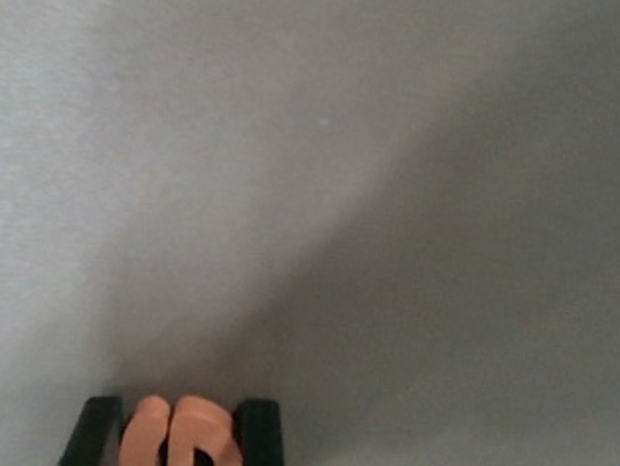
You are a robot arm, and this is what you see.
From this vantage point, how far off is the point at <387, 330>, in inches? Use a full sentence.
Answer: The estimated depth of the point at <387, 330> from the camera is 6.4 inches.
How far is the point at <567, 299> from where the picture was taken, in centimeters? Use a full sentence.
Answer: The distance between the lens and the point at <567, 299> is 16.2 centimeters.
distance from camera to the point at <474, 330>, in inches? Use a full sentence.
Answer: In this image, the depth of the point at <474, 330> is roughly 6.4 inches.
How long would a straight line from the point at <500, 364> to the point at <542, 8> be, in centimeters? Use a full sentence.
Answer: The point at <542, 8> lies at a distance from the point at <500, 364> of about 7.2 centimeters.
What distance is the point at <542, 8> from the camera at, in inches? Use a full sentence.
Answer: Relative to the camera, the point at <542, 8> sits at a depth of 5.8 inches.
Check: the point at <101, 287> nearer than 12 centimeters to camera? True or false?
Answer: False
